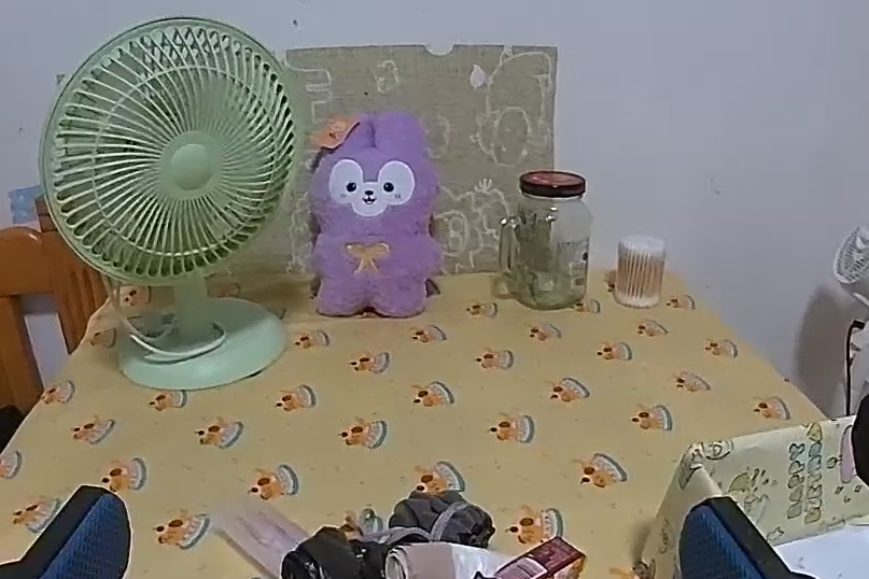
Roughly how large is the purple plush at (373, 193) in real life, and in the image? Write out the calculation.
Physical size ≈ 22.2 cm
Edges: (369, 114), (381, 313)
Apparent size = √((381 − 369)² + (313 − 114)²) = 199 px
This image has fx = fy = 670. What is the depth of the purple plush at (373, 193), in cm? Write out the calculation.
Depth = focal length × physical size ÷ apparent size = 670 × 22.2 ÷ 199 = 74.7 cm
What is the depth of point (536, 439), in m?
0.499
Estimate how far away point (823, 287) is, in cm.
88.0
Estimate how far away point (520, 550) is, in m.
0.390
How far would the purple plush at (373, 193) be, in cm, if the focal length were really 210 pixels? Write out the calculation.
Depth = focal length × physical size ÷ apparent size = 210 × 22.2 ÷ 199 = 23.4 cm
